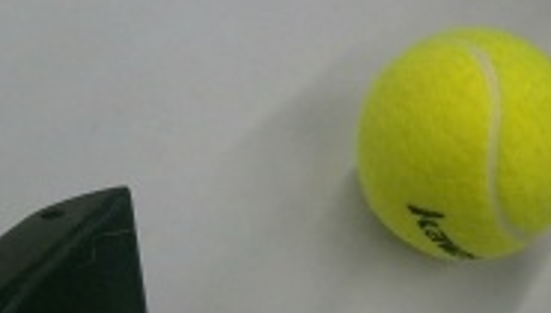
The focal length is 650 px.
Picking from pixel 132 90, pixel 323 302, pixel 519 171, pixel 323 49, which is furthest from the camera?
pixel 323 49

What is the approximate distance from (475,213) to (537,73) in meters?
0.040

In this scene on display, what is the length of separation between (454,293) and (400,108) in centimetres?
6.7

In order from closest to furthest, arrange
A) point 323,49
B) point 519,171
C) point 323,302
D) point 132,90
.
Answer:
point 519,171 < point 323,302 < point 132,90 < point 323,49

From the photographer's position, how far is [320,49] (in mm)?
242

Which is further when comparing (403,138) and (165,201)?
(165,201)

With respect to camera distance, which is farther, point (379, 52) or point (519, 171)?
point (379, 52)

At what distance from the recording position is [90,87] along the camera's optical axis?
219mm

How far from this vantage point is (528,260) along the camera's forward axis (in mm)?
204

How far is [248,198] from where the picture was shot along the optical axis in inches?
8.03

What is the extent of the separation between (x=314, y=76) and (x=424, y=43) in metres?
0.064

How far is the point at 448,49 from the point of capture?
167 mm

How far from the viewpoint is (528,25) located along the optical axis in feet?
0.883

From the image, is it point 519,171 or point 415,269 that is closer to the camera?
point 519,171

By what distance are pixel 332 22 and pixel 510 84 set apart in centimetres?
10.7

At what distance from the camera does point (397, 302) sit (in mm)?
190

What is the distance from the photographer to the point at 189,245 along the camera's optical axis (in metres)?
0.193

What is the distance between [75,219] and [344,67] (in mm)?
166

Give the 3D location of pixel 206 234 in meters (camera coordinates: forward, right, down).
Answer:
(0.196, -0.019, 0.023)

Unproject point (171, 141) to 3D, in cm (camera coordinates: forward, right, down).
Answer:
(21.2, -3.1, -0.4)

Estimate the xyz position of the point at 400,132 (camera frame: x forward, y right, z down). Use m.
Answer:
(0.163, 0.032, -0.006)

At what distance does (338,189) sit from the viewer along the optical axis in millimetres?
210

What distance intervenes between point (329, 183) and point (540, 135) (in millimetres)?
76
